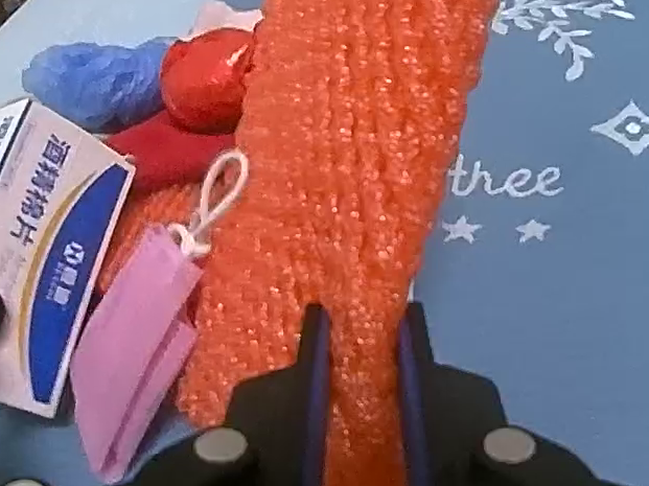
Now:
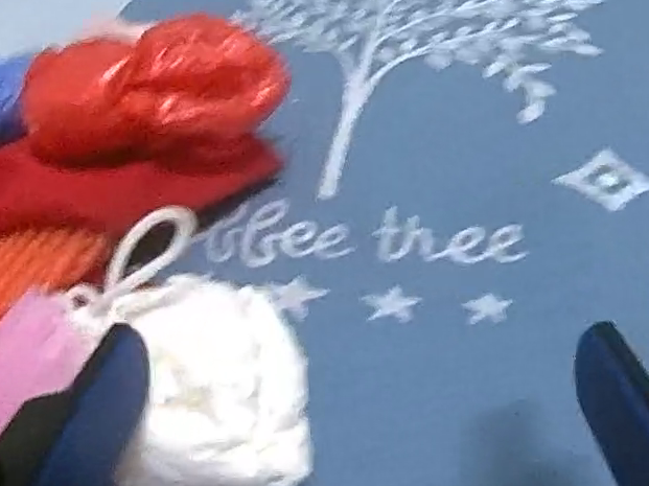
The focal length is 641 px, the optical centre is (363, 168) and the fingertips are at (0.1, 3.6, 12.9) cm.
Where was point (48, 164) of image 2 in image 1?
[187, 132]
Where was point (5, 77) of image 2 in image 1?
[139, 63]
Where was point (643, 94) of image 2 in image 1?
out of view
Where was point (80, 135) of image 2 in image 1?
[212, 108]
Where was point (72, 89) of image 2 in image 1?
[203, 73]
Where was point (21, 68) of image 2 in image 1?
[153, 55]
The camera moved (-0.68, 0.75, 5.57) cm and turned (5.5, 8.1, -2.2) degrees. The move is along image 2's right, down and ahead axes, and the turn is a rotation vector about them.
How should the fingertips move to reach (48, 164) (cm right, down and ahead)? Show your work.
In image 1: (187, 132)
Lens distortion: too large to triangulate
Estimated depth ≈ 18.8 cm
Right of the camera ≈ -10.1 cm
Down from the camera ≈ -0.1 cm
Offset = (right, down, depth) - fingertips = (-10.1, -0.1, 18.8) - (0.1, 3.6, 12.9) = (-10.2, -3.7, 5.9) cm
Is that point where the fingertips would close? no
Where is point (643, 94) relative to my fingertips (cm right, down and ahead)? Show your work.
In image 1: out of view, so can't triangulate
Estimated depth ≈ 24.1 cm
Right of the camera ≈ 11.3 cm
Down from the camera ≈ -3.0 cm
Offset = (right, down, depth) - fingertips = (11.3, -3.0, 24.1) - (0.1, 3.6, 12.9) = (11.2, -6.6, 11.2) cm
Is that point where the fingertips would close? no
